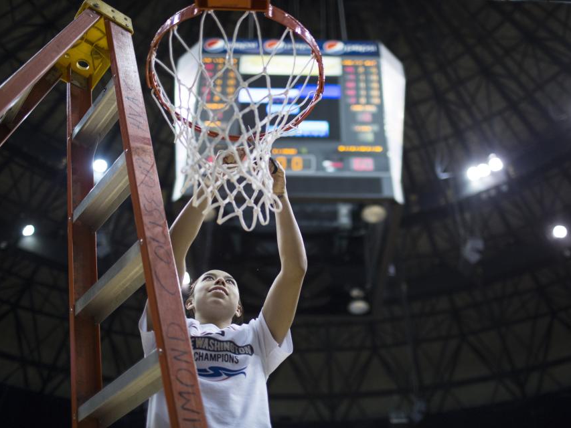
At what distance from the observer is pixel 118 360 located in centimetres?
1890

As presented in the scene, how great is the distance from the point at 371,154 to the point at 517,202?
34.6 ft

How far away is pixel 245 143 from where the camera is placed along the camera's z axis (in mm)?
3436

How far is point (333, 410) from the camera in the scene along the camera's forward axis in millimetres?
20117

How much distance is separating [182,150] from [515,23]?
902cm

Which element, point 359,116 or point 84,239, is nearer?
point 84,239

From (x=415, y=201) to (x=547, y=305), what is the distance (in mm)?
5686

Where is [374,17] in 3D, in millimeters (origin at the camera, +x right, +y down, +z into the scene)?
(1888, -4164, 14037)

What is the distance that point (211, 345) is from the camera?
301 centimetres

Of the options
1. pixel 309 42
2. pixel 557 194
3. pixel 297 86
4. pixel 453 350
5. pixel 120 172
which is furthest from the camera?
pixel 453 350

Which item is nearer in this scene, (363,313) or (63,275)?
(363,313)

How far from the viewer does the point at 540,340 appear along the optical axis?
19.1 m

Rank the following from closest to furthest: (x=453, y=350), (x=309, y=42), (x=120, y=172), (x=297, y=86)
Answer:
1. (x=120, y=172)
2. (x=309, y=42)
3. (x=297, y=86)
4. (x=453, y=350)

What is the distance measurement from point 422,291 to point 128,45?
48.9 feet

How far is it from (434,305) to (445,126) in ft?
21.0

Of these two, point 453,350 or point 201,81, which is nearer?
point 201,81

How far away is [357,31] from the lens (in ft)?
46.7

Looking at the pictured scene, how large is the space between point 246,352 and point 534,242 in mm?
14563

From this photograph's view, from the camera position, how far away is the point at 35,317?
57.9ft

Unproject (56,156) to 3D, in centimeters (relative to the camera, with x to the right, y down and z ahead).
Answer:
(-481, -122, 1405)

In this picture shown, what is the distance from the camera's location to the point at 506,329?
19.5m

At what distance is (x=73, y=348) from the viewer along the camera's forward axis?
2710 mm

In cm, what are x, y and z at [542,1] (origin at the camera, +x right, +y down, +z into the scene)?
(258, -214, 662)
